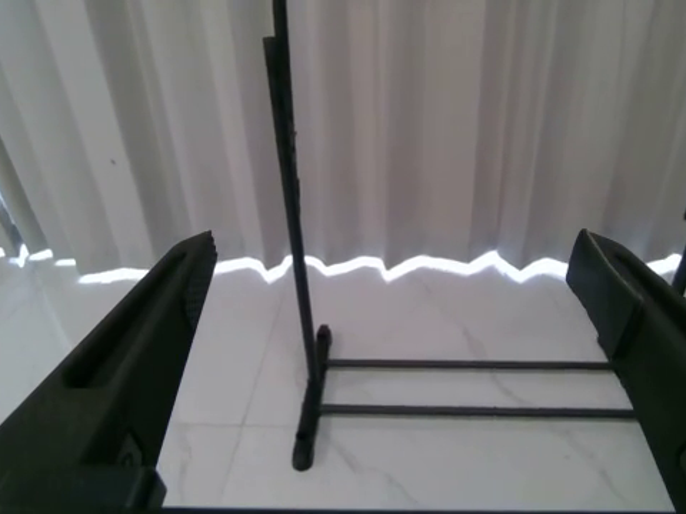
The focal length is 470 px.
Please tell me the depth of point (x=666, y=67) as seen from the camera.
roughly 4 ft
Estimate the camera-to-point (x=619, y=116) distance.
roughly 4 ft
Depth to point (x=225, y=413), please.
roughly 3 ft
